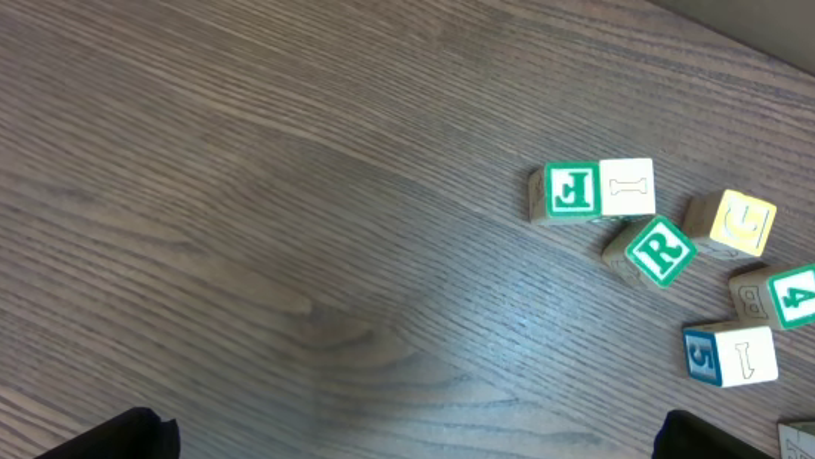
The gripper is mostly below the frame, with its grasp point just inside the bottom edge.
For the fingertips to be even with the white cube near (729,347), the arm must advance 14.0cm.
The lateral shift required before the jaws line up with the yellow cube near (729,219) is 18.1cm right.
The left-right offset of the white cube near (729,347) with respect to the end effector is 17.9cm right.
The axial distance from the jaws to the yellow cube near (729,219) is 17.3cm.
